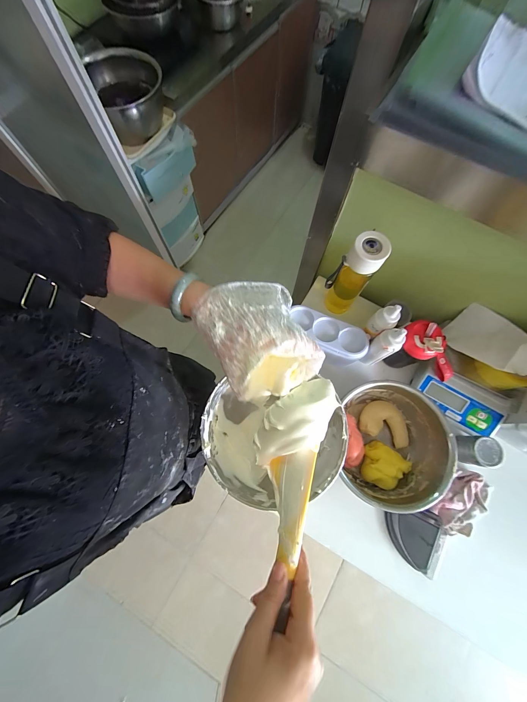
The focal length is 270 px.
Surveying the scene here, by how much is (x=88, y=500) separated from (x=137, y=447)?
6.8cm

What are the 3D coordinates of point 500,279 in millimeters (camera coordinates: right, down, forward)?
(492, -149, 556)

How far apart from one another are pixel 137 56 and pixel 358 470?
149.4 centimetres

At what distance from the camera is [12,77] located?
101.2 cm

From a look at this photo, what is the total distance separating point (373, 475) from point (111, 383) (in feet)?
1.898

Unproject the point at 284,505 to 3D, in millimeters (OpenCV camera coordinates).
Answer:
(23, 171, 297)

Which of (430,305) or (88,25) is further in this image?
(88,25)

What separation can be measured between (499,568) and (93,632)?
151.5cm

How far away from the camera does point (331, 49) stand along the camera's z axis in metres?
1.585

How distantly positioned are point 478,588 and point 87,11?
2158mm

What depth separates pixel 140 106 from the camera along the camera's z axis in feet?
3.005

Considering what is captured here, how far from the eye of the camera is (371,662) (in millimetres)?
1219

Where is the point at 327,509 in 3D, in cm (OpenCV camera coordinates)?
(15.3, 38.2, 64.4)

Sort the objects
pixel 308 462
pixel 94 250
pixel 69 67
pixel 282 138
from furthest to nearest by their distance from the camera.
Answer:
1. pixel 282 138
2. pixel 69 67
3. pixel 94 250
4. pixel 308 462

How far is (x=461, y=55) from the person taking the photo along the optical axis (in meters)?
0.379

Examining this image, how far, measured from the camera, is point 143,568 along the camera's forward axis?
126.9cm

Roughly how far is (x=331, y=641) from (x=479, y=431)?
130.3 centimetres

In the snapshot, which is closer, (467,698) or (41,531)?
(41,531)

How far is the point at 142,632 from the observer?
117.9cm

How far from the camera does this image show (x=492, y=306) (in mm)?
606

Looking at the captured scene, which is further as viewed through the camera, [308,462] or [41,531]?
[308,462]

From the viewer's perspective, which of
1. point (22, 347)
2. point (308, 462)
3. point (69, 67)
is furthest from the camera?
point (69, 67)

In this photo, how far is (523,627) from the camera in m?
0.560
